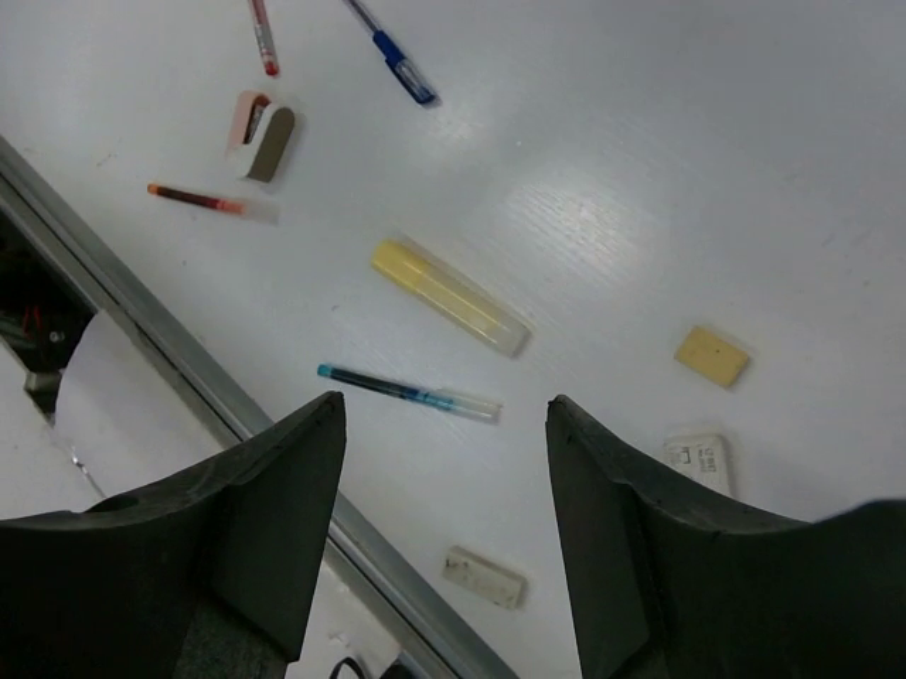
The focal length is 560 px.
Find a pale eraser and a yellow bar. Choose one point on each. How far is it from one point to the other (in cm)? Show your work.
Pale eraser: pixel (483, 576), depth ≈ 36.1 cm
Yellow bar: pixel (448, 294), depth ≈ 36.1 cm
Gap in the image plane ≈ 18.5 cm
Depth gap = 36.1 − 36.1 = 0.0 cm
Distance = √(gap in the image plane² + depth gap²) = √(18.5² + 0.0²) = 18.5 cm
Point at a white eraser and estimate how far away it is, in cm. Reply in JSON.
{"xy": [701, 456], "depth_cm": 30.5}
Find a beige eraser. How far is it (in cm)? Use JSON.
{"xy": [711, 355], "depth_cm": 30.1}
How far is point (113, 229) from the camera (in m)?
0.508
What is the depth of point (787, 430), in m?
0.298
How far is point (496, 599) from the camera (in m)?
0.357
